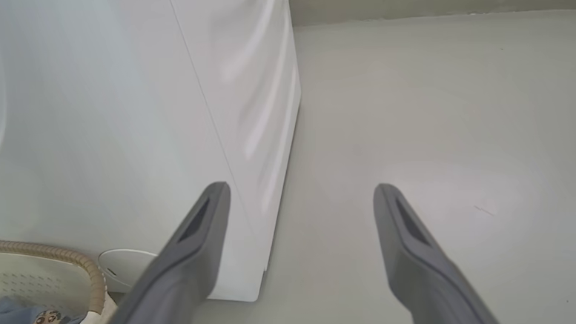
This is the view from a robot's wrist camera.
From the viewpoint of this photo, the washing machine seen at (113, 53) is 20.3cm away.
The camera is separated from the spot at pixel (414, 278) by 8.0cm.
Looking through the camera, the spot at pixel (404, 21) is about 93.9cm away.
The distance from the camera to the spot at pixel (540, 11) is 88.0cm.
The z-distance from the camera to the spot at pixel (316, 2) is 96.0cm.
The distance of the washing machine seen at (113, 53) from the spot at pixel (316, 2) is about 85.6cm.
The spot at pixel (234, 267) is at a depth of 36.9cm.
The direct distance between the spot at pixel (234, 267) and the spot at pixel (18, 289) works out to 28.7cm.
